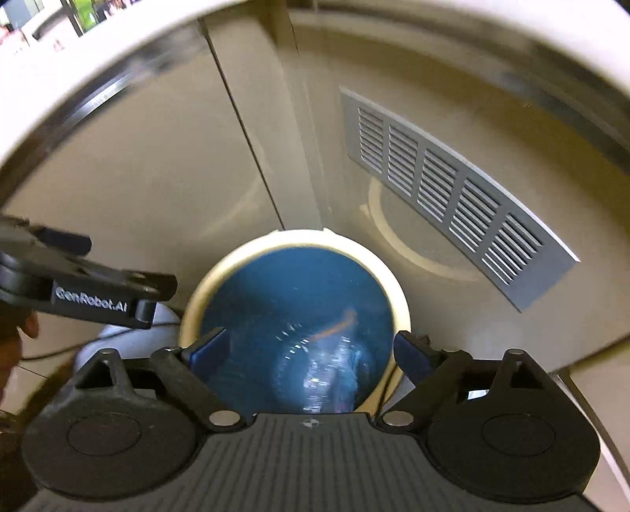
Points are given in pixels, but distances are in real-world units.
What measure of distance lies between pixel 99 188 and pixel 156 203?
7.9 cm

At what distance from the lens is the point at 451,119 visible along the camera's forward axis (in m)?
0.154

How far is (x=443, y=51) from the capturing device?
0.393 feet

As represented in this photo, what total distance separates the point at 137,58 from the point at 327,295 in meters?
0.436

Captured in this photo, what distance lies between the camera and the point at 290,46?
245 mm

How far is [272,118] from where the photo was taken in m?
0.336

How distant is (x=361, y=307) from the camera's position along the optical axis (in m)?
0.463

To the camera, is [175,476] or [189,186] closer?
[175,476]

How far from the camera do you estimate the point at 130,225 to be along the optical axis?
1.039 feet

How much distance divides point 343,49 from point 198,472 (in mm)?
259

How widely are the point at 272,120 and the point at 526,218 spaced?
304 mm

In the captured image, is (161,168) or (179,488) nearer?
(179,488)

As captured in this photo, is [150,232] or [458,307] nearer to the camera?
[458,307]

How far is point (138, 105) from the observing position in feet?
0.744

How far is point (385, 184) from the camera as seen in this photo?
27.5cm

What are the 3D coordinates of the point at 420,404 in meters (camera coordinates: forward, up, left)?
(0.063, -0.034, -0.027)

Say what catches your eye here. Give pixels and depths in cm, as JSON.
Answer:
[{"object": "bin", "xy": [293, 315], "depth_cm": 53.6}]

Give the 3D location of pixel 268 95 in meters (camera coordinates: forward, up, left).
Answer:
(0.308, 0.199, 0.051)
